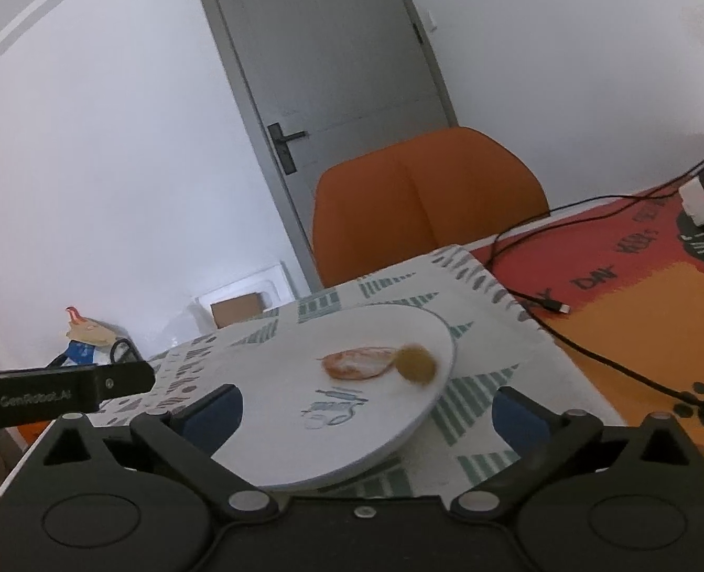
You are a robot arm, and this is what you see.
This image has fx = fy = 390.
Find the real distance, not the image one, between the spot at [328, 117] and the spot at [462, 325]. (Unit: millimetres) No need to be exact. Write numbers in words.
one thousand four hundred eighty-nine millimetres
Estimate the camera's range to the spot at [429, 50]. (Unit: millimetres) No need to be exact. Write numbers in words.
one thousand five hundred fourteen millimetres
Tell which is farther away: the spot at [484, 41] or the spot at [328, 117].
the spot at [328, 117]
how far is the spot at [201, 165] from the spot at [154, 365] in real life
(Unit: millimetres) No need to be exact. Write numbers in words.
one thousand three hundred thirty millimetres
